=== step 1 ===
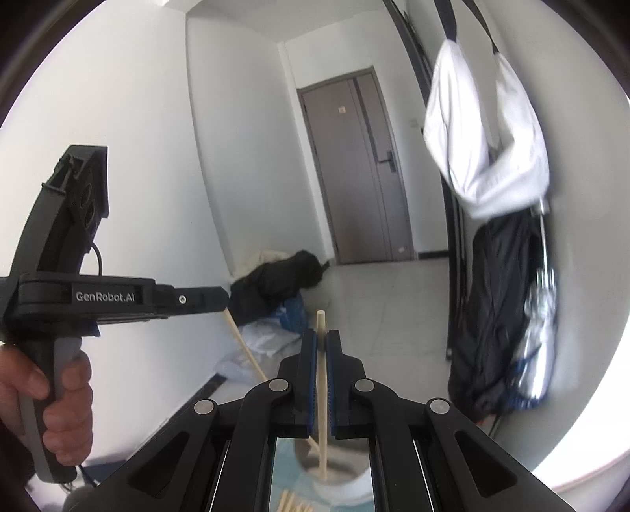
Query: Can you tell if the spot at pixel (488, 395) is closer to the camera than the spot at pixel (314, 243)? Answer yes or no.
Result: yes
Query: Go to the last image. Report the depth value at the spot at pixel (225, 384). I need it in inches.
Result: The spot at pixel (225, 384) appears at a camera distance of 45.0 in.
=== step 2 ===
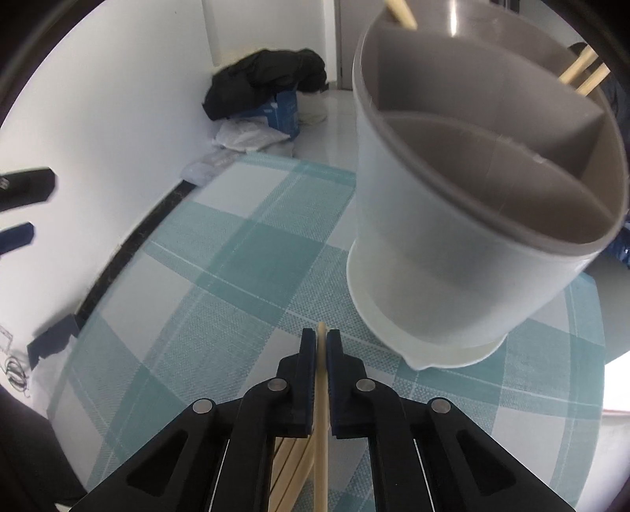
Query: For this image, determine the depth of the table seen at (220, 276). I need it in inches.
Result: The distance from the camera to the table seen at (220, 276) is 6.4 in.
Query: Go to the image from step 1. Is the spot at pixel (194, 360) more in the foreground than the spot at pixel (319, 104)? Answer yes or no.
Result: yes
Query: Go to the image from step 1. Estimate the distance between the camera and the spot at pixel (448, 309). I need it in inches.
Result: The distance between the lens and the spot at pixel (448, 309) is 53.8 in.
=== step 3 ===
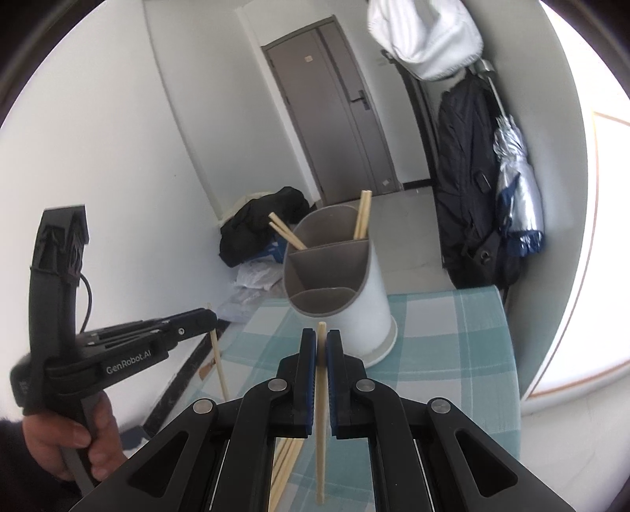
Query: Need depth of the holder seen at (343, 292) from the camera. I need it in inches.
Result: The camera's distance to the holder seen at (343, 292) comes out to 9.7 in.
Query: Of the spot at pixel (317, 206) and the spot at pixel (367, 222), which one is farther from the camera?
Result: Between the spot at pixel (367, 222) and the spot at pixel (317, 206), the object deeper in the scene is the spot at pixel (317, 206).
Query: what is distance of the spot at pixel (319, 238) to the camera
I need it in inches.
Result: From the lens, the spot at pixel (319, 238) is about 12.1 in away.
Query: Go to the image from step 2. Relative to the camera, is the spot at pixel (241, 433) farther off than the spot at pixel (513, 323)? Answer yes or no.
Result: no
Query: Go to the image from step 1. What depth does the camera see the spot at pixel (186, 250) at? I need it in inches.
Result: The depth of the spot at pixel (186, 250) is 41.6 in.
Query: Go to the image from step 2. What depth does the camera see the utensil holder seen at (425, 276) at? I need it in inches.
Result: The camera's distance to the utensil holder seen at (425, 276) comes out to 2.8 in.
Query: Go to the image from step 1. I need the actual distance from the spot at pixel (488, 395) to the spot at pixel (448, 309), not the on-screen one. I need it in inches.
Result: Measured in 3D, the distance from the spot at pixel (488, 395) to the spot at pixel (448, 309) is 45.4 in.
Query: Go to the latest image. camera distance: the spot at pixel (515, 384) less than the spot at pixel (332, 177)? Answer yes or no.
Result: yes
